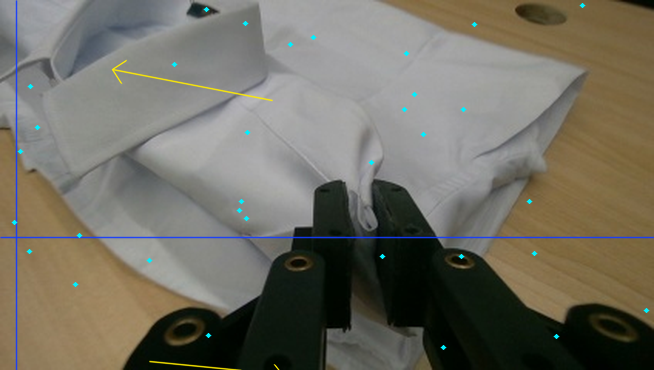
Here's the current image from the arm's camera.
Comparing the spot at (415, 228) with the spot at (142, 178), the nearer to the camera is the spot at (415, 228).
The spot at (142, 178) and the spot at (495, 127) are 21 cm apart.
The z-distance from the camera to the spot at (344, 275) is 8 cm.
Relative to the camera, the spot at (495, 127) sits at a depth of 20 cm.
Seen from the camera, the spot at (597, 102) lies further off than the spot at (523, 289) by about 9 cm.
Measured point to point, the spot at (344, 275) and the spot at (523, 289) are 13 cm apart.
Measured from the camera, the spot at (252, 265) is 17 cm away.
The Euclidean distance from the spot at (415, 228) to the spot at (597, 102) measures 27 cm.
